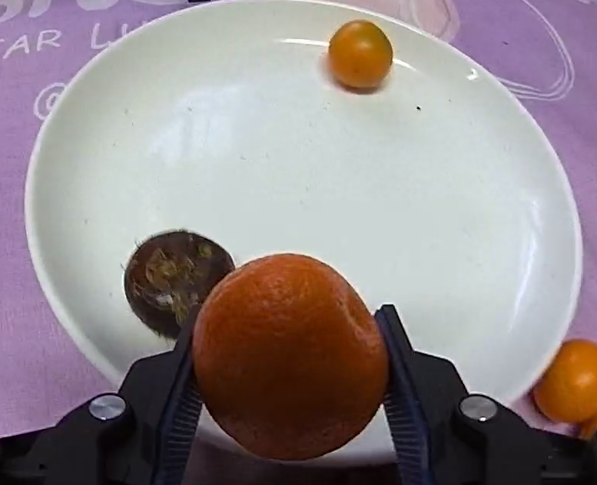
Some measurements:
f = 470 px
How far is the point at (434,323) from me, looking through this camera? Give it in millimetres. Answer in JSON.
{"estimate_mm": 196}

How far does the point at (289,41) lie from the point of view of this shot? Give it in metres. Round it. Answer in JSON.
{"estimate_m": 0.27}

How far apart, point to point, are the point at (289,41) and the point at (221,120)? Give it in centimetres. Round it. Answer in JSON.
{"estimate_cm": 7}

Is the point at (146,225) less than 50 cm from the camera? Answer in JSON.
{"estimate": true}

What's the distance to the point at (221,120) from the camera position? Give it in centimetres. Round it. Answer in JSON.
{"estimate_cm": 24}

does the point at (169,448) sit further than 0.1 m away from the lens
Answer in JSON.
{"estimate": false}

